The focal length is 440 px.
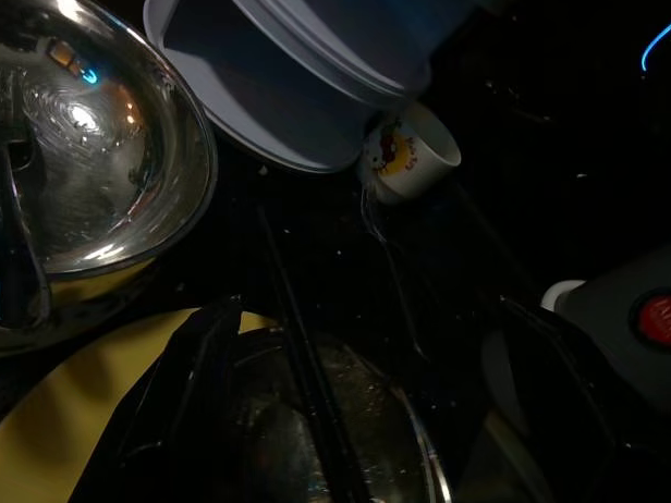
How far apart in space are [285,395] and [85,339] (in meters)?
0.102

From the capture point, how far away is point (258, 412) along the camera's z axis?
0.157m

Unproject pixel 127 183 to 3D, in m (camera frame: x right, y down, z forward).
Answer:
(-0.093, -0.031, 0.195)

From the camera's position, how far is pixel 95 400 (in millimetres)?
179

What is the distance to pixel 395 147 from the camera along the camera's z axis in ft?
1.261

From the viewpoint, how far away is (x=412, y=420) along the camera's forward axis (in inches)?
7.55

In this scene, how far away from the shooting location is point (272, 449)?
0.153 metres

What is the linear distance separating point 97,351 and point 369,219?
0.254m

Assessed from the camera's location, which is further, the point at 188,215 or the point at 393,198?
the point at 393,198

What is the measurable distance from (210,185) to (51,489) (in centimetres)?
12.8

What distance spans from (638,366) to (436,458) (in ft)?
0.682

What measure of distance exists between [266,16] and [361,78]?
0.236 feet

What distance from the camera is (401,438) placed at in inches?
7.26

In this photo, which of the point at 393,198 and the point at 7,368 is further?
the point at 393,198

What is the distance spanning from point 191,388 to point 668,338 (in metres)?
0.329

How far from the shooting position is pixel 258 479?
147 mm

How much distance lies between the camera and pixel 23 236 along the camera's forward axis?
140mm

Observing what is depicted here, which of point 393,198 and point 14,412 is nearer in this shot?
point 14,412

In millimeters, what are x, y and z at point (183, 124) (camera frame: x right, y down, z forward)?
(-71, -60, 204)

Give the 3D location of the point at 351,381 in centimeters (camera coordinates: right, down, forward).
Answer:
(0.7, 5.6, 19.0)

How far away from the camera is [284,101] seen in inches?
13.94
